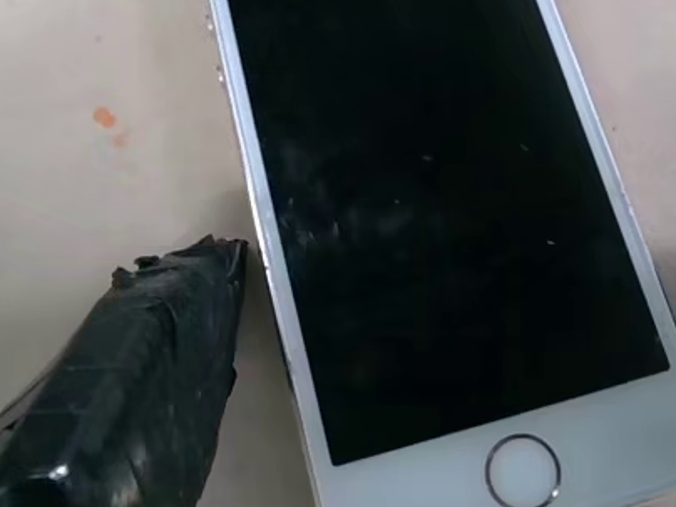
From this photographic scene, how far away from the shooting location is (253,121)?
10.4 centimetres

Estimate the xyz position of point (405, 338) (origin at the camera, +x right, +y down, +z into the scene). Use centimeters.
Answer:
(1.0, 1.2, 9.3)

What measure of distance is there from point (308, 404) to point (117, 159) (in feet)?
0.18

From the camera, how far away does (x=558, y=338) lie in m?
0.09

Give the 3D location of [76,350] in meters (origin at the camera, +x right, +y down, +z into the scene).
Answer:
(-0.026, 0.010, 0.069)

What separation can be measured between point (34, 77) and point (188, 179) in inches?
1.38

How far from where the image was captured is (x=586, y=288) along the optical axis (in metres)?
0.09

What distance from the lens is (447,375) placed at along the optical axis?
0.09 metres

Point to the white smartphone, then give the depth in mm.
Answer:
(430, 199), 98 mm

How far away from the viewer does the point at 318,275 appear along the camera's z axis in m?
0.10

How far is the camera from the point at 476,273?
9.5 cm

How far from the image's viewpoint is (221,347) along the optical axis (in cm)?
8.9

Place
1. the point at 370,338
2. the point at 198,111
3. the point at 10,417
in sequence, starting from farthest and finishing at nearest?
the point at 198,111 → the point at 370,338 → the point at 10,417

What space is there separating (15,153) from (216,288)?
2.11 inches

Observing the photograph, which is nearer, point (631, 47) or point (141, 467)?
point (141, 467)

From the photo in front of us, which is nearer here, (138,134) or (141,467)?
(141,467)

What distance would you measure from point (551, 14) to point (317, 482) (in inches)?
3.19

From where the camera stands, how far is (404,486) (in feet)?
0.29
